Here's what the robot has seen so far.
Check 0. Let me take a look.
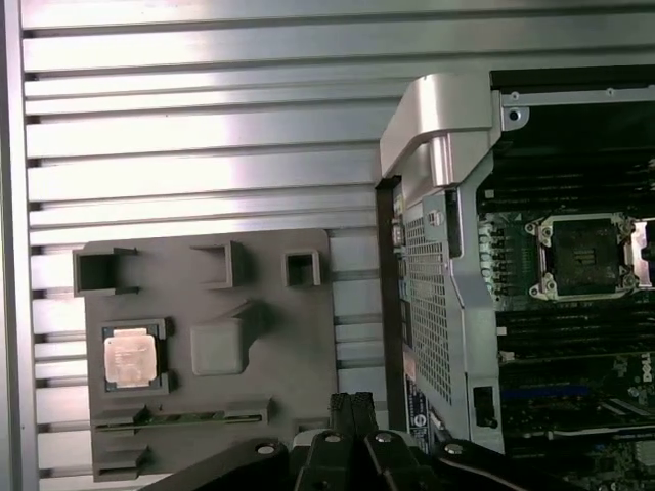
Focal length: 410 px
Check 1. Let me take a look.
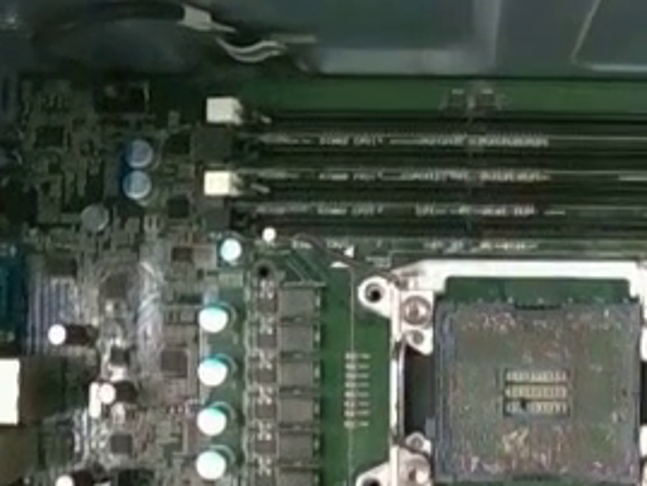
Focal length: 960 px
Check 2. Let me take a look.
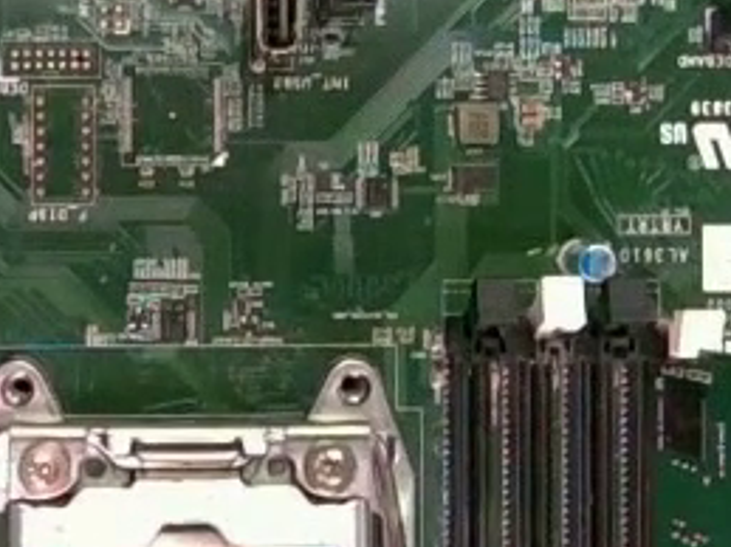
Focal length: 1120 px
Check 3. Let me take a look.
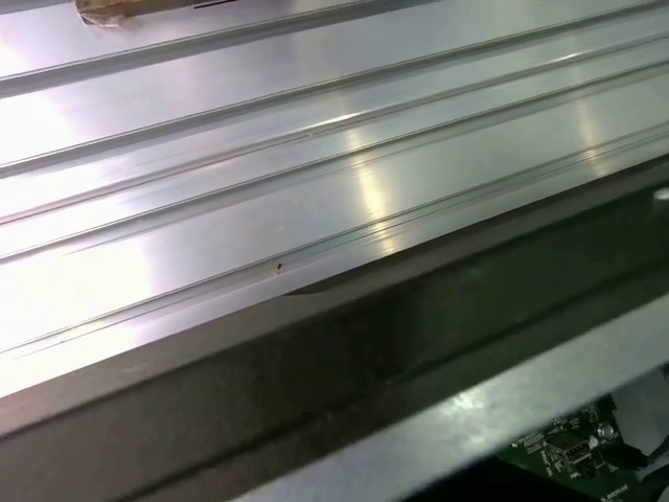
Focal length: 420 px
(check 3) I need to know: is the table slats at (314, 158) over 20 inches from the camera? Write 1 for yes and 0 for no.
0
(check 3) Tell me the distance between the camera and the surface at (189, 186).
7.9 inches
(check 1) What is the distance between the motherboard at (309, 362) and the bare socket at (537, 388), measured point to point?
2.6 inches
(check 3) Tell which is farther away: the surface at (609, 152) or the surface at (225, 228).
the surface at (609, 152)
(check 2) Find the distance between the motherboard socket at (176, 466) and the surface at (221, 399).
0.6 inches
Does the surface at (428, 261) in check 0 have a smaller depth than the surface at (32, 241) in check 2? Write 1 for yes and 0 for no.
0
